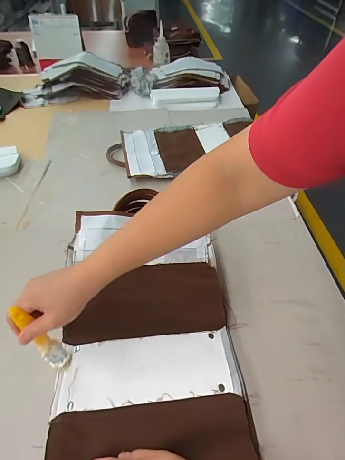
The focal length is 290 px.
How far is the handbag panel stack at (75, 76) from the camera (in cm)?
99.2
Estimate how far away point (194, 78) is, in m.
1.00
